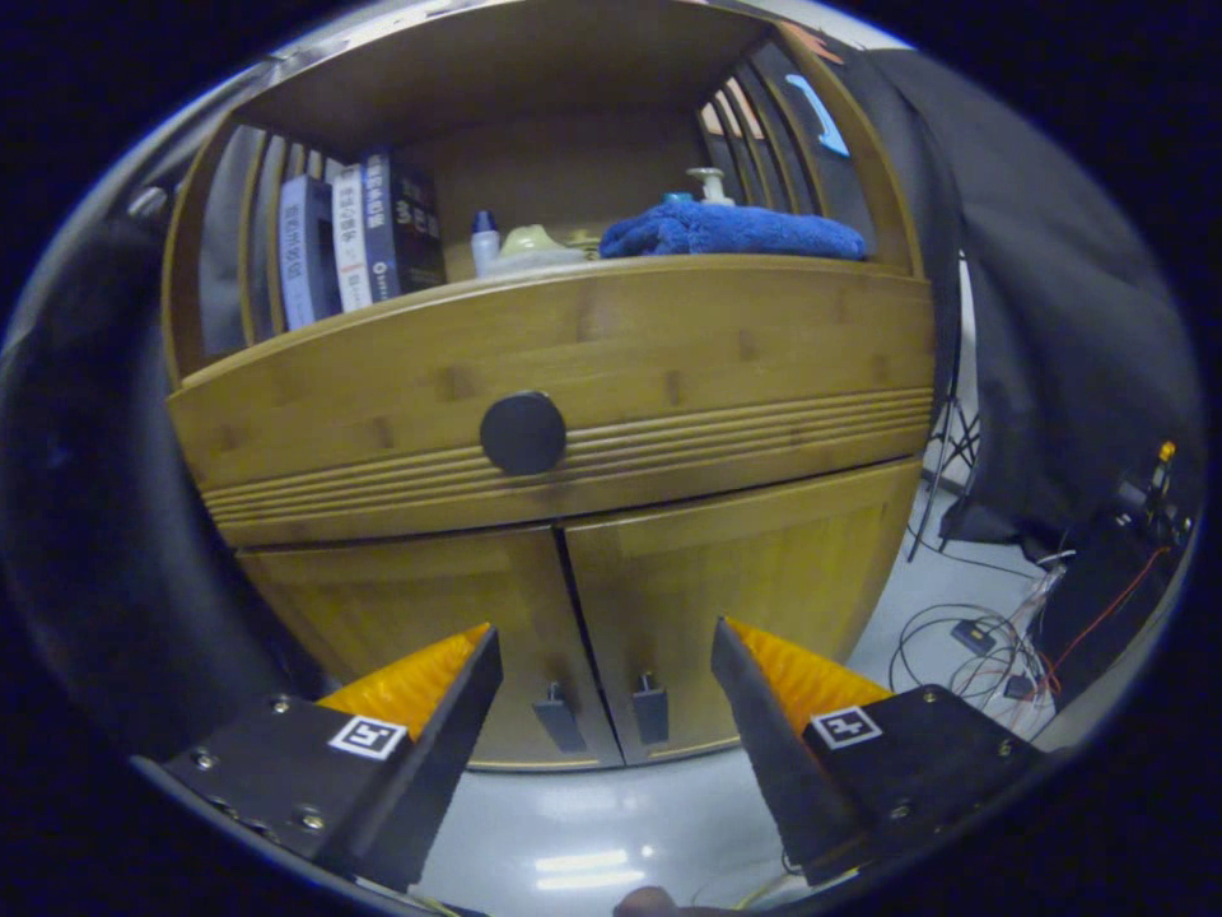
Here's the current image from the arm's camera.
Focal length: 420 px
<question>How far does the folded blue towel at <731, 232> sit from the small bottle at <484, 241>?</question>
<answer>29.5 centimeters</answer>
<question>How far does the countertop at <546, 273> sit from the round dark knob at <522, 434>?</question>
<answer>9.2 centimeters</answer>
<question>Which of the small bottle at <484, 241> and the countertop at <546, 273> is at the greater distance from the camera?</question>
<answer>the small bottle</answer>
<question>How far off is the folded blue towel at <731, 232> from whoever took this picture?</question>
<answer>21.1 centimeters</answer>
